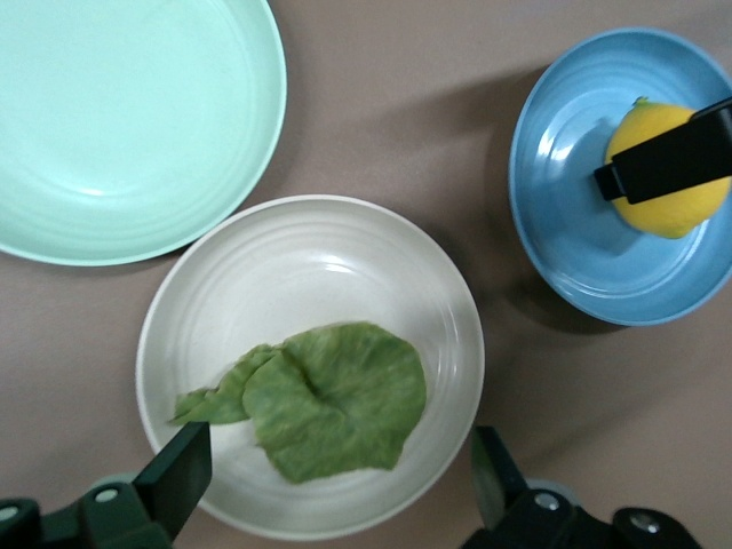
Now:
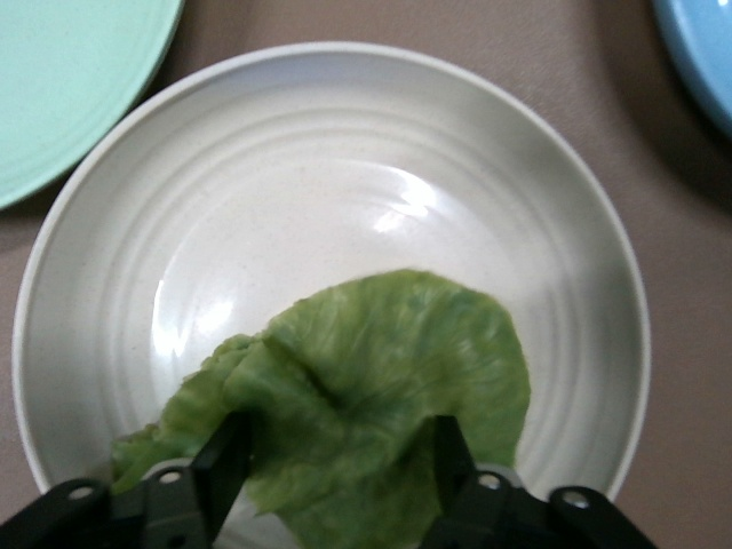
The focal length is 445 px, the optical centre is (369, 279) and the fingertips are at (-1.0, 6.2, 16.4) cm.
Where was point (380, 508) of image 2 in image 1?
[329, 453]
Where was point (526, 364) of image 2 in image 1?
[425, 381]
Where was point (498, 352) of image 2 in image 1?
[410, 373]
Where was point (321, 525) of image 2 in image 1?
[292, 458]
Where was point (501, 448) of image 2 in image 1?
[405, 430]
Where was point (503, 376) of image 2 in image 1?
[411, 387]
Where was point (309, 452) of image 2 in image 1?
[296, 417]
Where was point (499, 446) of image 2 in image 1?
[404, 428]
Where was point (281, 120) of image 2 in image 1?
[303, 225]
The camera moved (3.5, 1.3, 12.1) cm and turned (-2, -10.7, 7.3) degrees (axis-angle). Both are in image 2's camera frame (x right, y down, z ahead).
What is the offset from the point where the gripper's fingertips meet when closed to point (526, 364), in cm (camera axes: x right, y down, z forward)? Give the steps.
Match in image 1: (425, 381)
Lens distortion: small
Corrected for the turn = (425, 381) rotated by (2, 10.7, -7.3) degrees = (524, 355)
Shift in y = 355 - 364 = -9 px, too small to triangulate
Depth by eye: about 15.4 cm
Right of the camera = (x - centre x) * depth / focal length = (526 - 369) * 15.4 / 445 = 5.4 cm
Down from the camera = (y - centre y) * depth / focal length = (364 - 279) * 15.4 / 445 = 2.9 cm
Offset = (right, down, depth) - fingertips = (5.4, 2.9, 15.4) - (-1.0, 6.2, 16.4) = (6.4, -3.3, -1.0) cm
If I closed now, would that point be between the fingertips? no
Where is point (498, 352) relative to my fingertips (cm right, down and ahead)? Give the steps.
Match in image 1: (410, 373)
Lens distortion: small
Corrected for the turn = (410, 373) rotated by (2, 10.7, -7.3) degrees = (507, 349)
Shift in x = 507 - 498 = 9 px, too small to triangulate
Depth by eye: about 14.6 cm
Right of the camera = (x - centre x) * depth / focal length = (498 - 369) * 14.6 / 445 = 4.2 cm
Down from the camera = (y - centre y) * depth / focal length = (352 - 279) * 14.6 / 445 = 2.4 cm
Offset = (right, down, depth) - fingertips = (4.2, 2.4, 14.6) - (-1.0, 6.2, 16.4) = (5.2, -3.8, -1.8) cm
If I closed now, would that point be between the fingertips? no
